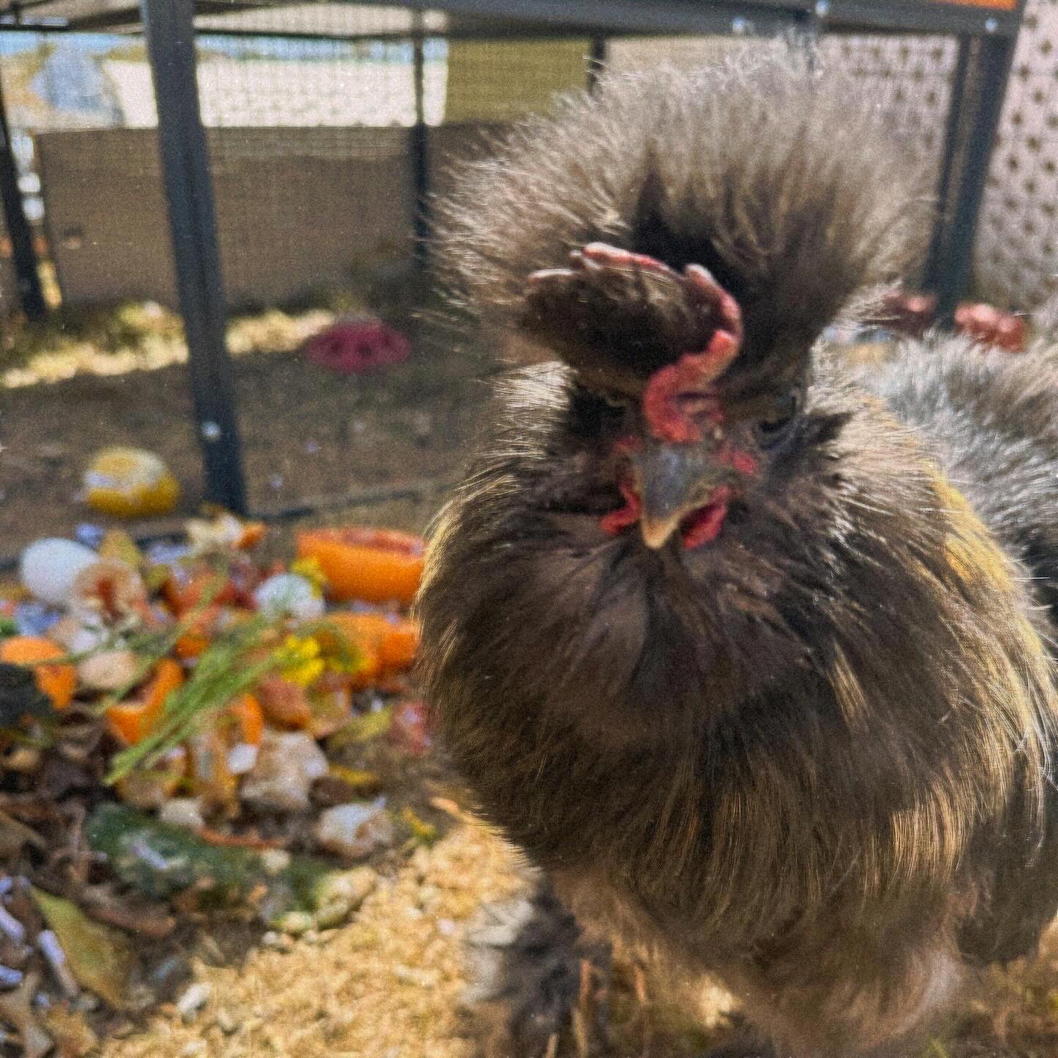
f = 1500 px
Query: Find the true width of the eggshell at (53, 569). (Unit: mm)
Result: 40 mm
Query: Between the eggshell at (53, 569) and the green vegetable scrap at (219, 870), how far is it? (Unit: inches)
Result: 9 in
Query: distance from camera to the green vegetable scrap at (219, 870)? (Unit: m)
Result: 0.80 m
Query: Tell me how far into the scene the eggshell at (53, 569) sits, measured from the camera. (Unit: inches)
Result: 36 in
